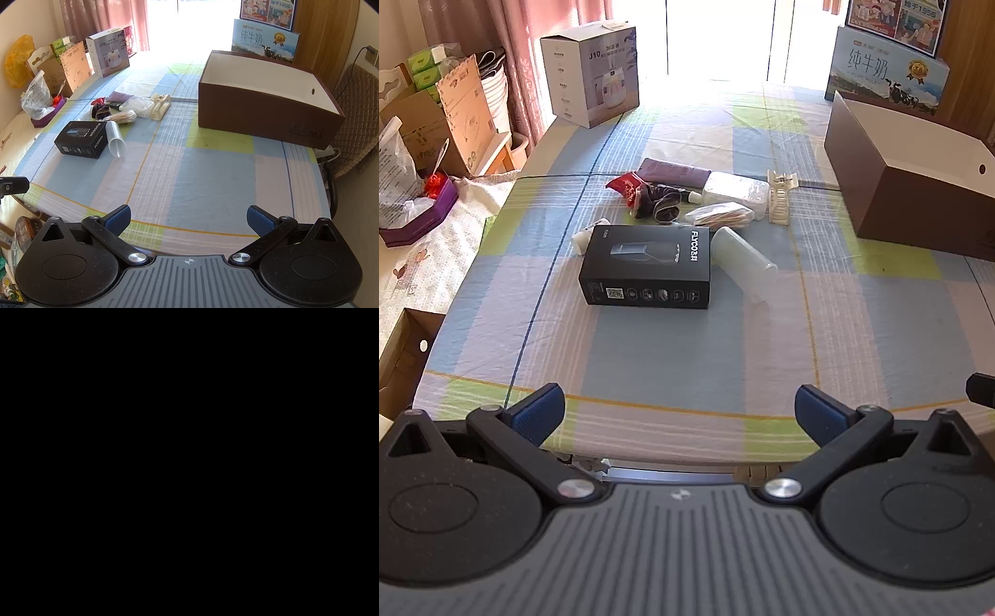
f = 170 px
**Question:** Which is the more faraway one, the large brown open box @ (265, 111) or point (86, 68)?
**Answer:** Point (86, 68).

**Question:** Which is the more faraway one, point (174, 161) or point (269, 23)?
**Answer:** Point (269, 23).

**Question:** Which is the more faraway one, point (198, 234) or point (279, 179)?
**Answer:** Point (279, 179).

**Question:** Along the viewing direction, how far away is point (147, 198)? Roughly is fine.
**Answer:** Approximately 12 inches.

